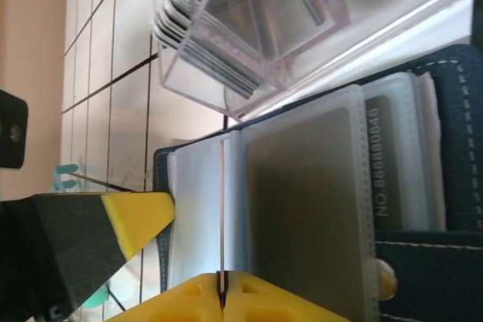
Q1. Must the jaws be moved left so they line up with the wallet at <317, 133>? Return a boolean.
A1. false

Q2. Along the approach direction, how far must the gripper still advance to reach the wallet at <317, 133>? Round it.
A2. about 3 centimeters

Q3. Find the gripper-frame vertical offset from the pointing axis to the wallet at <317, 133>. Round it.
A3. 4 centimeters up

